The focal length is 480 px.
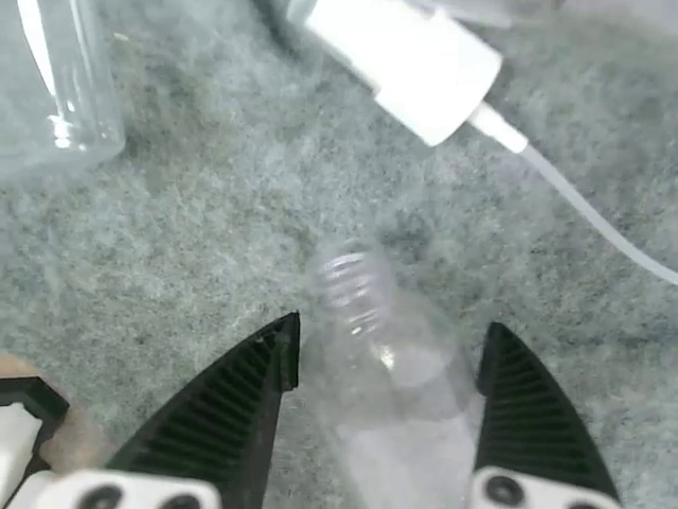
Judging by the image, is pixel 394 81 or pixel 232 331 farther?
pixel 232 331

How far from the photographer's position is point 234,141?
11.8cm

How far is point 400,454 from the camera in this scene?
0.148 m

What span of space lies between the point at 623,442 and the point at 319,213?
0.129m

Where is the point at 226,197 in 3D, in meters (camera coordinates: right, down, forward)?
(-0.032, -0.015, 0.123)

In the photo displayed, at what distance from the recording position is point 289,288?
134mm

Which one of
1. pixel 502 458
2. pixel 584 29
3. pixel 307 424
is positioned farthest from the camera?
pixel 307 424

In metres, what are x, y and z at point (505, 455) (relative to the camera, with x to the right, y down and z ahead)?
(0.027, 0.034, 0.083)

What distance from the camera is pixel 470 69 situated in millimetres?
96

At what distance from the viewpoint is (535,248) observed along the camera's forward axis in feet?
0.435

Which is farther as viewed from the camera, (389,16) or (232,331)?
(232,331)

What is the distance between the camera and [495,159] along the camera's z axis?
123 mm

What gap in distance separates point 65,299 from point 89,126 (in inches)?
1.96

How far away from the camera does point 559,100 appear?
0.117m

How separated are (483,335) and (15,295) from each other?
133mm

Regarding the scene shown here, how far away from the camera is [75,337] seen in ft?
0.453

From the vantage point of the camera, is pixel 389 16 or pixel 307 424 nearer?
pixel 389 16

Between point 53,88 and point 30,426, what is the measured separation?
9.8cm

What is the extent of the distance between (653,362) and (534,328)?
0.041m

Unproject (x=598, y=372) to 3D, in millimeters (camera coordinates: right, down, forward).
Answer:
(77, 36, 149)

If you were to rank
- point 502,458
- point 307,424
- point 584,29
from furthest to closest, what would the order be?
point 307,424 > point 584,29 > point 502,458

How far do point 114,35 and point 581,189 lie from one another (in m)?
0.119

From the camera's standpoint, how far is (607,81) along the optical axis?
0.380ft
